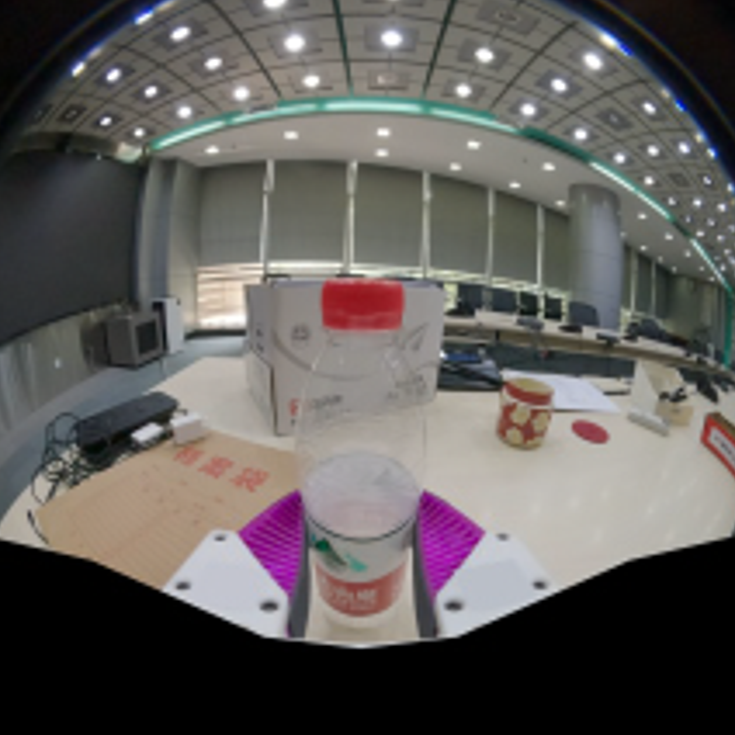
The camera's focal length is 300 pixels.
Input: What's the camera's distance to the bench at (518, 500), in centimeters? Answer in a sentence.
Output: Along the camera's viewing axis, the bench at (518, 500) is 30.4 centimeters out.
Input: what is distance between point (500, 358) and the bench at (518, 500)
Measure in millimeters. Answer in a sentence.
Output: The bench at (518, 500) lies at a distance from point (500, 358) of about 1723 millimeters.
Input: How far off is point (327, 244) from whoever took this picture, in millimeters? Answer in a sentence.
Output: Relative to the camera, point (327, 244) sits at a depth of 4719 millimeters.
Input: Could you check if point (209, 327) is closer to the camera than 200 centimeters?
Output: no
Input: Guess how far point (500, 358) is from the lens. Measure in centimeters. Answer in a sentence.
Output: Relative to the camera, point (500, 358) sits at a depth of 186.3 centimeters.
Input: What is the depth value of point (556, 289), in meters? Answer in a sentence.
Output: Point (556, 289) is at a depth of 5.634 meters.
